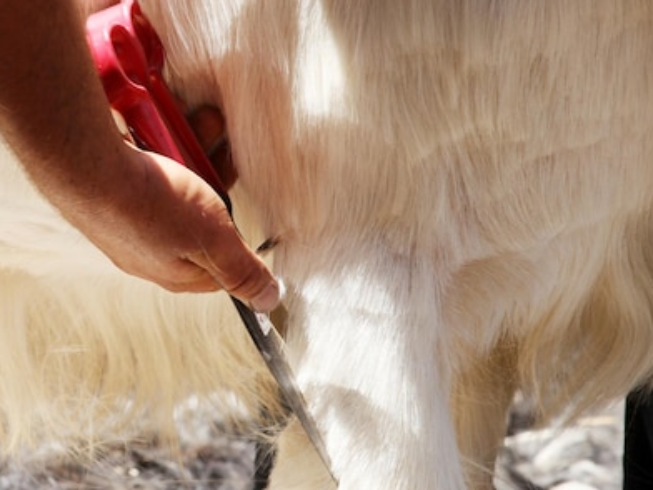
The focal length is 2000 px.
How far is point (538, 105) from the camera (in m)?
1.152
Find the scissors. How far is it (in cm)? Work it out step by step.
Position in the image: (177, 140)
Opposite edges: (104, 10), (333, 474)
Size in pixels = √((333 − 104)² + (474 − 10)²) = 517 px
True size ≈ 30.0 cm
Distance from the camera = focal length × true size / size in pixels = 2000 × 30.0 / 517 = 116.1 cm
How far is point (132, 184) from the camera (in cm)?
108.3
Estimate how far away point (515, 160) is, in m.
1.175
